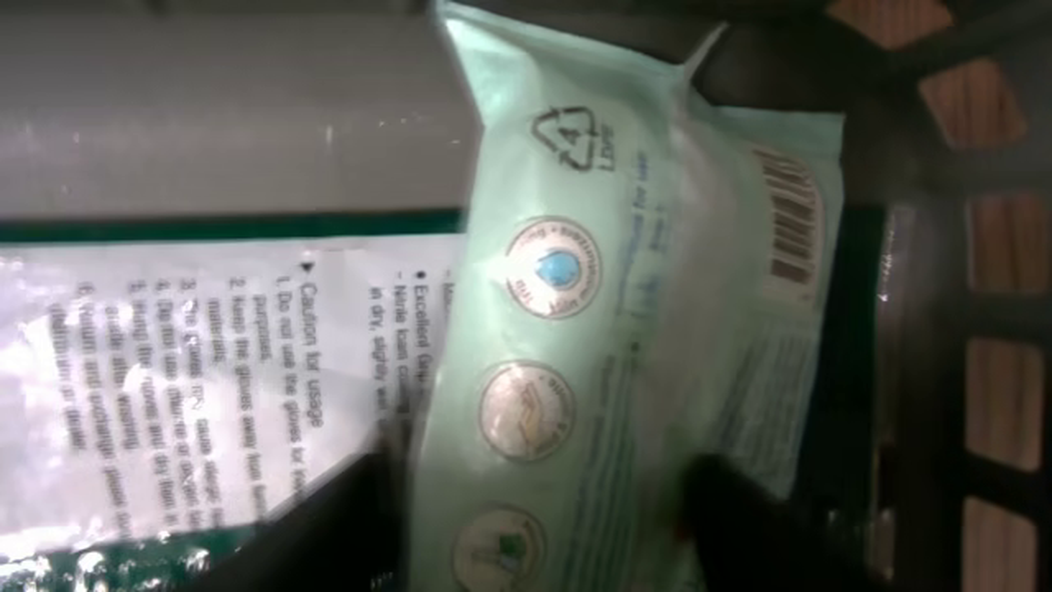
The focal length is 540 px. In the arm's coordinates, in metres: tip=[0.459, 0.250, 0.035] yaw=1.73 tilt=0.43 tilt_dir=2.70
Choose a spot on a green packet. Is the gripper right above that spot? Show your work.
Green packet: pixel (630, 362)
Where the gripper would land: (524, 485)
Offset right in the image: about 0.011 m
Offset up in the image: about 0.026 m
Image right, in the arm's axes = (cos(yaw), sin(yaw)) = (cos(1.73), sin(1.73)) = (-0.159, 0.987)
Image up, in the arm's axes = (-sin(yaw), cos(yaw)) = (-0.987, -0.159)
Move = offset right * image right + offset up * image up = 0.011 * (-0.159, 0.987) + 0.026 * (-0.987, -0.159) = (-0.027, 0.007) m
Target = tip + move = (0.459, 0.250) + (-0.027, 0.007) = (0.432, 0.257) m
Distance to move = sqrt((-0.027)^2 + 0.007^2) = 0.028 m
Lined up (within 0.02 m)? 0.028 >= 0.02, so no
